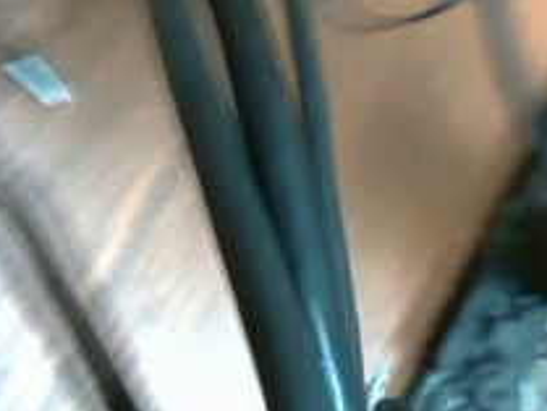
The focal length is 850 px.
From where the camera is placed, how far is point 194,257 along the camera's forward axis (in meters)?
0.46

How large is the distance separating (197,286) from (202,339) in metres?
0.03

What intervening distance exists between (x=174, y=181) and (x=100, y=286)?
6.5cm

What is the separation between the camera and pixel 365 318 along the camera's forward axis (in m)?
0.51

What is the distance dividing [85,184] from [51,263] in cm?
4.1

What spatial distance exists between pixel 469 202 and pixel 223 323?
18.8 centimetres

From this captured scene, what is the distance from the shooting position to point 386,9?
530 millimetres

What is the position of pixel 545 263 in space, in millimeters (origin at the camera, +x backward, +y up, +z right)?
(-496, -34, 163)

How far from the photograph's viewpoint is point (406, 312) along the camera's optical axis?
1.729ft

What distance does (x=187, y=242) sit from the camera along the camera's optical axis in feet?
1.52

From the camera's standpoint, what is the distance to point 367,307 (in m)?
0.51

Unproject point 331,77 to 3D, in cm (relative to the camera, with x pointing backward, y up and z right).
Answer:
(-50.9, 7.8, 3.6)

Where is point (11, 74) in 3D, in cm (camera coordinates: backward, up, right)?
(-42.2, 6.4, -12.5)

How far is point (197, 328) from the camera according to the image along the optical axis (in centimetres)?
46.4

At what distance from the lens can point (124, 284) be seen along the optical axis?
446 mm

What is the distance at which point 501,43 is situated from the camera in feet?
1.89
